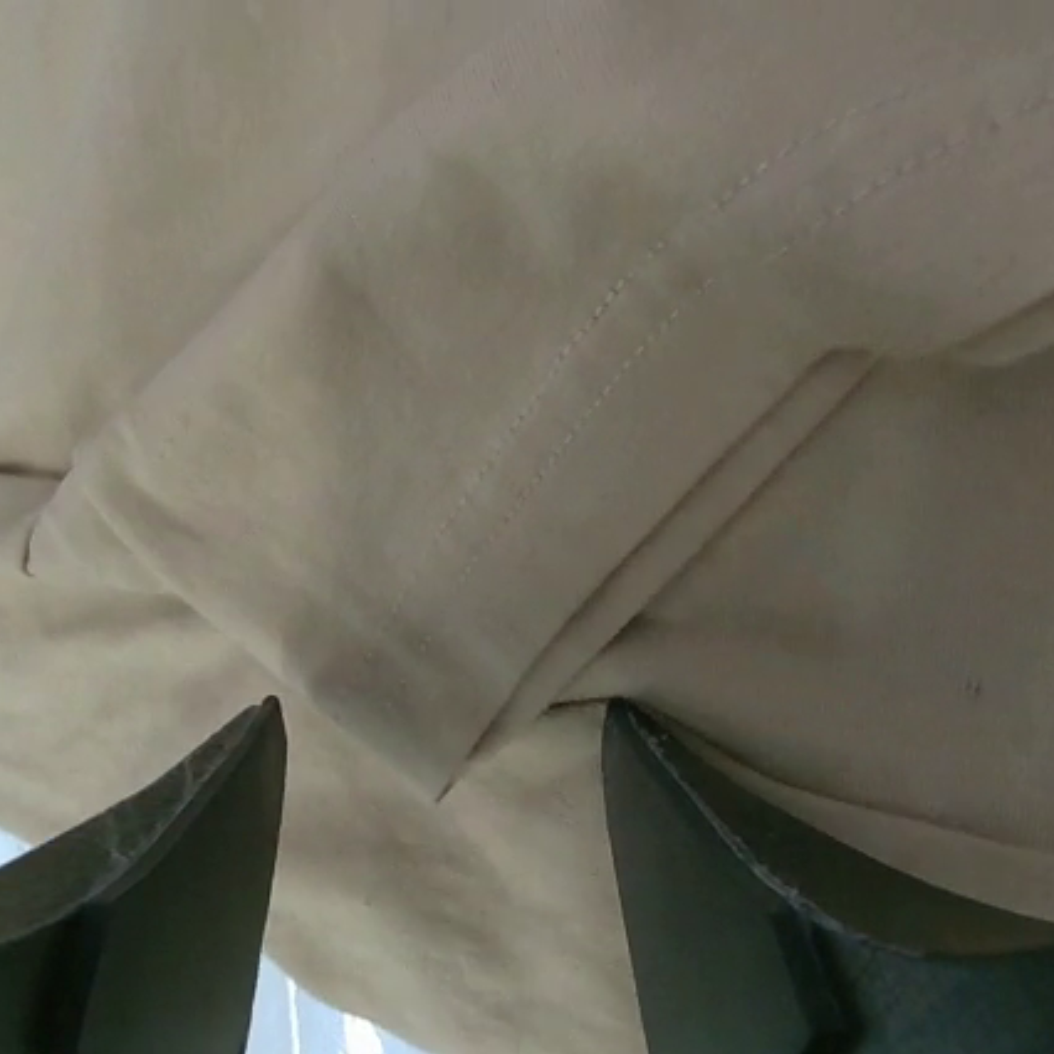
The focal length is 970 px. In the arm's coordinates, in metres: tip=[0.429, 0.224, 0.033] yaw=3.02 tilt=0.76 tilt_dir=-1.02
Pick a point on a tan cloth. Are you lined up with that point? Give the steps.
Tan cloth: at (446, 377)
Going straight down, the gripper lands at: (497, 692)
Offset right in the image ≈ -0.008 m
Offset up in the image ≈ 0.052 m
Image right, in the arm's axes = (cos(yaw), sin(yaw)) = (cos(3.02), sin(3.02)) = (-0.993, 0.121)
Image up, in the arm's axes = (-sin(yaw), cos(yaw)) = (-0.121, -0.993)
Move = offset right · image right + offset up · image up = -0.008 · (-0.993, 0.121) + 0.052 · (-0.121, -0.993) = (0.002, -0.053) m
New position = tip + move = (0.429, 0.224) + (0.002, -0.053) = (0.431, 0.171) m
Distance to move = √(0.002² + (-0.053)²) = 0.053 m
Lined up (within 0.02 m)? 0.053 ≥ 0.02, so no
